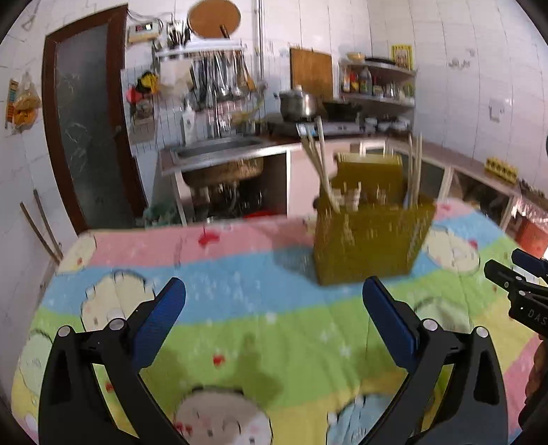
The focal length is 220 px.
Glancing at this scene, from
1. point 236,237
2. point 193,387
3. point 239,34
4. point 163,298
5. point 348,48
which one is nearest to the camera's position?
point 163,298

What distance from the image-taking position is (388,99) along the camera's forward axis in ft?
4.82

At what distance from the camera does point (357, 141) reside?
1261mm

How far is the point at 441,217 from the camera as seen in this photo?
16.00 inches

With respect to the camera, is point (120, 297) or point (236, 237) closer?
point (120, 297)

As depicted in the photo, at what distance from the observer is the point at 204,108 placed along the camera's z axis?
120.9cm

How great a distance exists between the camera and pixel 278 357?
20.4 cm

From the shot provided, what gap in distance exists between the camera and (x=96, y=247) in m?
0.34

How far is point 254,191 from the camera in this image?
4.860 feet

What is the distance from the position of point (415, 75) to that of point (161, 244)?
7.536ft

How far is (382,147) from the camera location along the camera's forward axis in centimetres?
143.4

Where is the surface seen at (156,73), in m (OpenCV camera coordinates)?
(-0.674, -0.851, 0.895)

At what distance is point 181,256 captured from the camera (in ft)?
1.12

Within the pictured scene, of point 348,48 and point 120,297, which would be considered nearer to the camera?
point 120,297

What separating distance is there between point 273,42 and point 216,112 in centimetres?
72.8

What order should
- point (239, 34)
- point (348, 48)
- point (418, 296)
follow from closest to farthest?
point (418, 296) → point (239, 34) → point (348, 48)

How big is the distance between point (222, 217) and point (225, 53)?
111.4 centimetres

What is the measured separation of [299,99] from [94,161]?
1.39 m

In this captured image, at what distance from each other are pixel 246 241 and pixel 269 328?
0.17 meters

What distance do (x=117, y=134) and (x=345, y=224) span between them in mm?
1456

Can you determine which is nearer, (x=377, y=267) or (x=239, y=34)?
(x=377, y=267)

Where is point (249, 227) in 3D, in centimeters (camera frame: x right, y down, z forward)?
(-4.5, 0.9, 40.1)

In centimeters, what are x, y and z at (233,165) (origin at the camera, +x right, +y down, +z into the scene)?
(-19.6, -27.6, 102.1)
